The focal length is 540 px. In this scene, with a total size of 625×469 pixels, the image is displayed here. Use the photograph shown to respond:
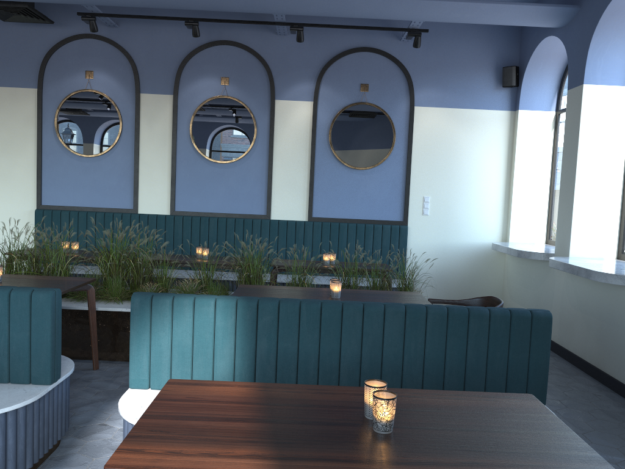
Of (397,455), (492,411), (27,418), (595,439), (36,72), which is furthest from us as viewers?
(36,72)

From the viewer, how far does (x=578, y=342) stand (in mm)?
5104

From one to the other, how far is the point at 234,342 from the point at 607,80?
179 inches

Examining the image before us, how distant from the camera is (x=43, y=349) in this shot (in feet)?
9.20

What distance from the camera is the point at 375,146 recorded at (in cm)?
695

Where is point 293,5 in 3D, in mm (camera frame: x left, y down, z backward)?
(188, -2315, -5468)

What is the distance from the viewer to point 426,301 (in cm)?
398

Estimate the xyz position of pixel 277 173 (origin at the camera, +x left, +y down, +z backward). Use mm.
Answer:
(453, -791, -6984)

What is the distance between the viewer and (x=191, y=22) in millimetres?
6252

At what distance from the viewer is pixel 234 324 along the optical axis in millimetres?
2806

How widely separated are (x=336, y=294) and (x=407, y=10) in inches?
126

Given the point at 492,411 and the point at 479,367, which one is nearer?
the point at 492,411

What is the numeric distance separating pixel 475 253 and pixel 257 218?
2880 mm

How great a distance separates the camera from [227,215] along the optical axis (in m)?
7.00

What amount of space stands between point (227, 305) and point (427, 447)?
1419 mm

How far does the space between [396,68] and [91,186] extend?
13.8 ft

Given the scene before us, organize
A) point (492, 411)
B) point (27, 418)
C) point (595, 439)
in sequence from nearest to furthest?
1. point (492, 411)
2. point (27, 418)
3. point (595, 439)

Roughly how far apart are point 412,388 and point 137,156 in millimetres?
5263

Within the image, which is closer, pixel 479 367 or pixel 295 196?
pixel 479 367

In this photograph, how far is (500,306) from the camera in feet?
12.8

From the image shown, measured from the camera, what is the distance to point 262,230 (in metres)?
6.96

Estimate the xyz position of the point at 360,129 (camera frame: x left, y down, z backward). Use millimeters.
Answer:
(-614, -1349, -6937)

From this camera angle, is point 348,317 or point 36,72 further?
point 36,72
